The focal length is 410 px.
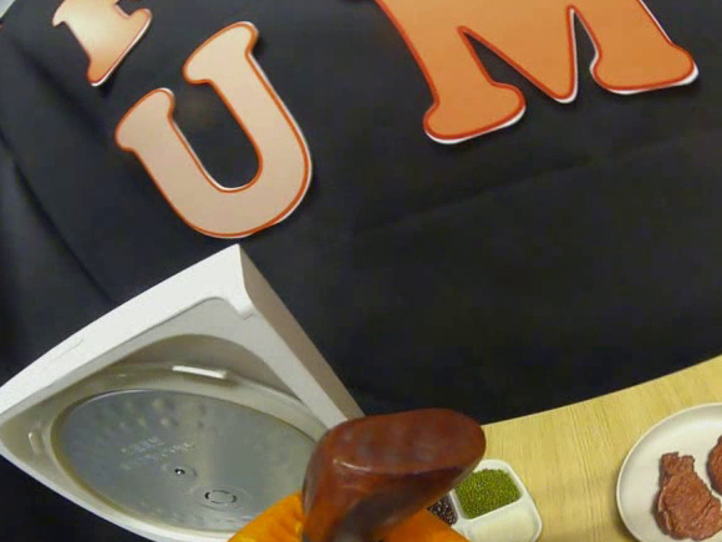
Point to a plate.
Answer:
[701, 479]

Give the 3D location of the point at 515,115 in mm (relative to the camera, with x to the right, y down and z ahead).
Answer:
(172, -198, 388)

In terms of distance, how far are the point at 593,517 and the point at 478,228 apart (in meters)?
0.390

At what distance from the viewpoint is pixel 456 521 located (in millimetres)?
344

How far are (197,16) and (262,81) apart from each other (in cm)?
15.1

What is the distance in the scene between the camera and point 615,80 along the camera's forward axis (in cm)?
33.3

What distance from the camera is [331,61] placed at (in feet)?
1.304

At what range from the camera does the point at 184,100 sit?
43.6 cm

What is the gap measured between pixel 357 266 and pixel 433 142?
198 millimetres

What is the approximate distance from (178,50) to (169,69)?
0.032 metres

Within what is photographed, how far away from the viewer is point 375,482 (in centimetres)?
6.2

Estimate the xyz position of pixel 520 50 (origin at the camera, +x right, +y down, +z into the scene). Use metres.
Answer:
(0.177, -0.277, 0.349)

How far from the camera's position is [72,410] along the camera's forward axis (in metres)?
0.148

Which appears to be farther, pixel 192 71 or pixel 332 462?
pixel 192 71

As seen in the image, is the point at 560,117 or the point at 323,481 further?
the point at 560,117

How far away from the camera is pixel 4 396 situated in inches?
5.19

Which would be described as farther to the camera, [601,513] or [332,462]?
[601,513]

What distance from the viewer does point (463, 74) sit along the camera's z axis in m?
0.377
